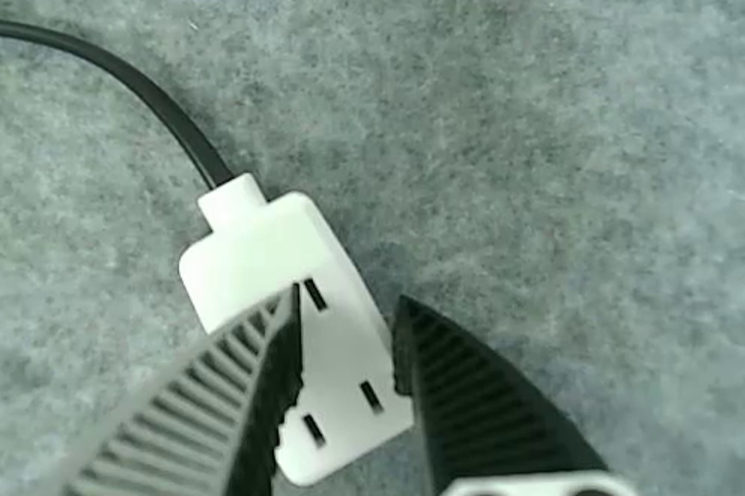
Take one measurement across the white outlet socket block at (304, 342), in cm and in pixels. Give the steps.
Actual span ≈ 5.7 cm
Edges: (220, 188), (365, 453)
Apparent span = √((365 − 220)² + (453 − 188)²) = 302 px
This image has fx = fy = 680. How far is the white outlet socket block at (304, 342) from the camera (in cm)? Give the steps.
Depth = focal length × actual span ÷ apparent span = 680 × 5.7 ÷ 302 = 12.8 cm
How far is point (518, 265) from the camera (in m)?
0.148
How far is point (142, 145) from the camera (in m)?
0.135
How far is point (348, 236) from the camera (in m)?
0.142
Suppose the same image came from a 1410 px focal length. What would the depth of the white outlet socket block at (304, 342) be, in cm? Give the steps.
Depth = focal length × actual span ÷ apparent span = 1410 × 5.7 ÷ 302 = 26.6 cm
